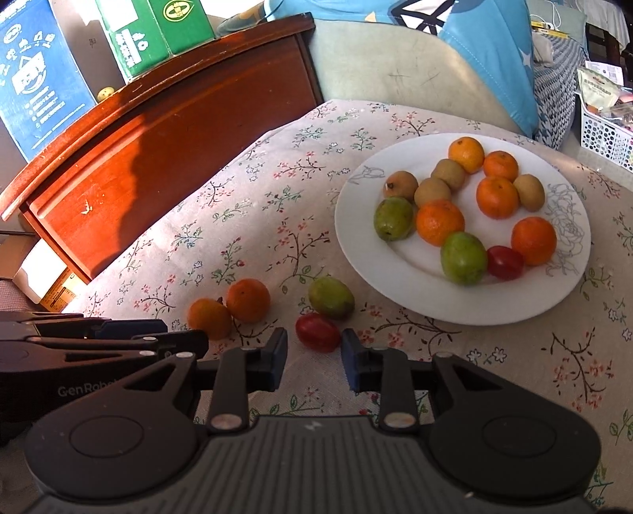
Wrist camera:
How far apart are the red fruit at 318,332 and the red-brown wooden cabinet at 158,142 in real space, point to point?
(A) 33.4 inches
(B) 20.0 inches
(C) 11.9 inches
(D) 7.1 inches
Answer: (C) 11.9 inches
What is the depth value of the red fruit at 318,332?
(A) 6.4 inches
(B) 2.9 inches
Answer: (A) 6.4 inches
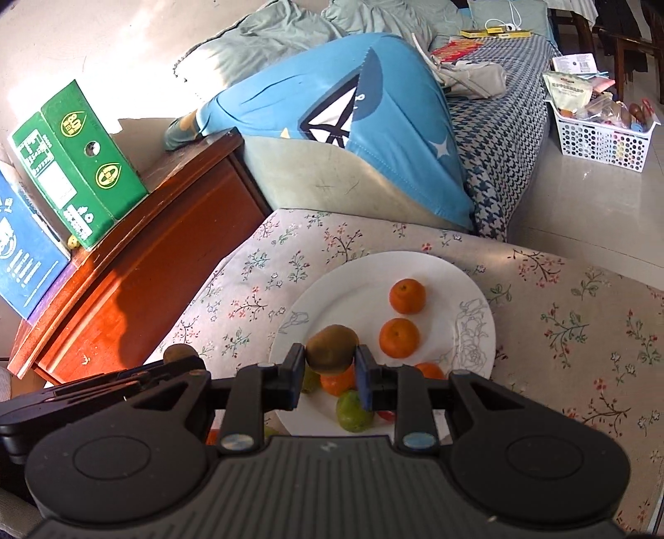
How far apart are pixel 174,114 and the oranges at 399,338 in real space, point to point?
(A) 15.2 inches
(B) 62.5 inches
(C) 30.8 inches
Answer: (C) 30.8 inches
What is the depth value of the oranges at 399,338?
(A) 4.3 inches
(B) 9.2 inches
Answer: (B) 9.2 inches
